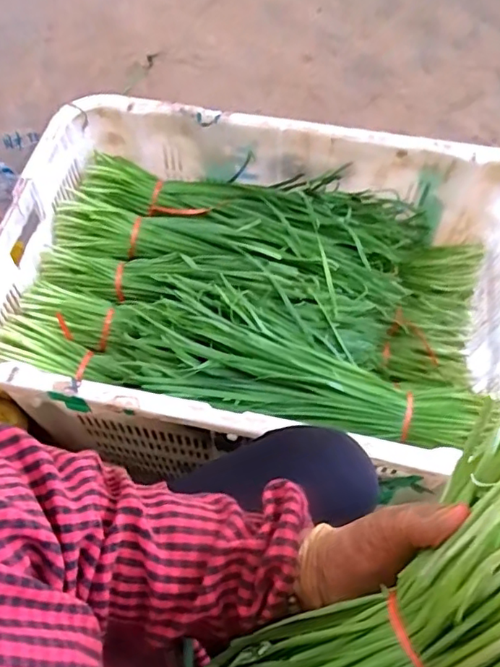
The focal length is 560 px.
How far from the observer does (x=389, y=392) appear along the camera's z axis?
65.9 cm

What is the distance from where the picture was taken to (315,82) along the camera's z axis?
1.346 meters

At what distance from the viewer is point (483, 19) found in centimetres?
149.7

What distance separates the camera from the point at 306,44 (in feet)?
4.639

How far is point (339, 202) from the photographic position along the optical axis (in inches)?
32.70

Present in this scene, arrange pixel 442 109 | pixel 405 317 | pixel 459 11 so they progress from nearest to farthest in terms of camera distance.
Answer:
pixel 405 317 < pixel 442 109 < pixel 459 11

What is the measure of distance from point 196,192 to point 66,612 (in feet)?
2.186

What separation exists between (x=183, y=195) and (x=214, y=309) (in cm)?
22.1

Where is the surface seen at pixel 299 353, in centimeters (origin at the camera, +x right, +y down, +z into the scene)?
(5.9, 2.6, 68.2)

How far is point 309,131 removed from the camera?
792mm

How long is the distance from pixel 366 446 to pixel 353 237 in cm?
34.0

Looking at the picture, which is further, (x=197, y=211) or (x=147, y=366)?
(x=197, y=211)

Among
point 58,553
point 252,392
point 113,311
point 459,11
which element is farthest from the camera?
point 459,11

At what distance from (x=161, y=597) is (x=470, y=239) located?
0.717 meters

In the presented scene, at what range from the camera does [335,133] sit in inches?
31.20

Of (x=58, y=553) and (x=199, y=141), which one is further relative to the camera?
(x=199, y=141)

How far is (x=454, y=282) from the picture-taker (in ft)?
2.740

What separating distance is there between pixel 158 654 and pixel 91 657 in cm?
15.4

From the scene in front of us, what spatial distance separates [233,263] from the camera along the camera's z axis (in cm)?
76.1

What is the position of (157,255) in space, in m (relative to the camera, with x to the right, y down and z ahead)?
(-0.128, -0.104, 0.792)

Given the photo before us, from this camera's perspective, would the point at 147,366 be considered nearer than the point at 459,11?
Yes

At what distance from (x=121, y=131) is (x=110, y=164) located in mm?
47

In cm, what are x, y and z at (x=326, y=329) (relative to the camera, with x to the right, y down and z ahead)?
(9.7, -0.2, 73.0)
